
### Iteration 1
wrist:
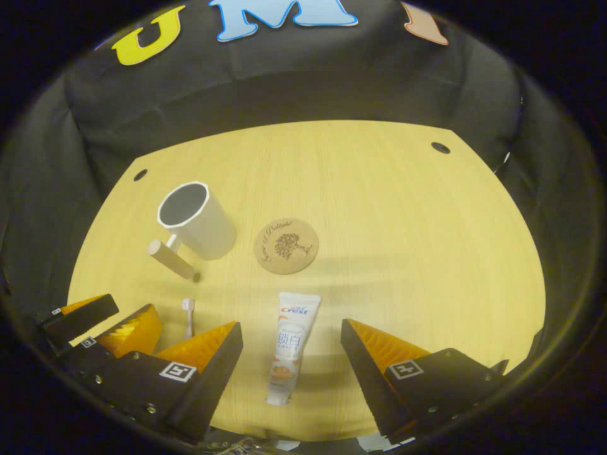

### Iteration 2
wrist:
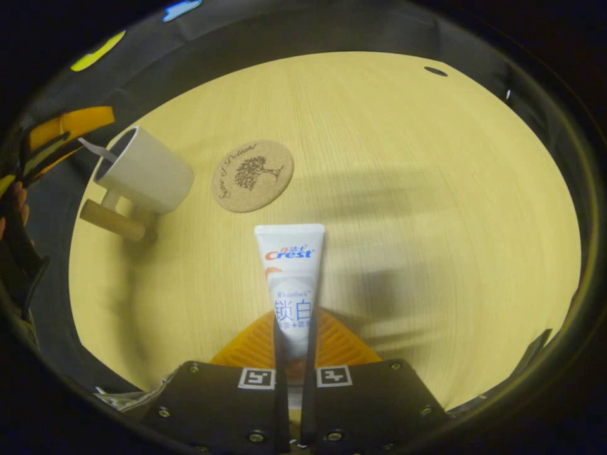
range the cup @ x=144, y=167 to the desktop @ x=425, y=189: 27.9 cm
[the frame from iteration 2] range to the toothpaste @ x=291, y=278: 13.9 cm
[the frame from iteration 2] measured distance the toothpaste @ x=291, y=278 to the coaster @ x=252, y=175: 13.2 cm
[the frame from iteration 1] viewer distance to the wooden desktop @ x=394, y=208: 32.8 cm
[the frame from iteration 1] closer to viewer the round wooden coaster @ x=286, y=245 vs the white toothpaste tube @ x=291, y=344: the white toothpaste tube
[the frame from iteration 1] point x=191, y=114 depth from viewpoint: 49.0 cm
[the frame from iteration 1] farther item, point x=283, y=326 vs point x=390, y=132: point x=390, y=132
